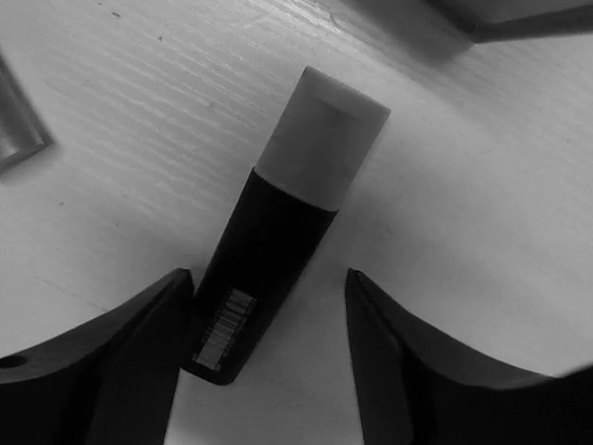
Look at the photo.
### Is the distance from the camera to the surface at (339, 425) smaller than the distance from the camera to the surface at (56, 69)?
no

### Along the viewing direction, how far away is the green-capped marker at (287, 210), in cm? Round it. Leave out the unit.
13

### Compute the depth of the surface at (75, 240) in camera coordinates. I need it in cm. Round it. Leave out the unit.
15

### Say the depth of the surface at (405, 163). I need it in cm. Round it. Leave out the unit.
14

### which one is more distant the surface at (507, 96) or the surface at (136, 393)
surface at (507, 96)

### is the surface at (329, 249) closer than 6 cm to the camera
no

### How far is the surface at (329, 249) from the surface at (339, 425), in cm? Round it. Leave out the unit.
7

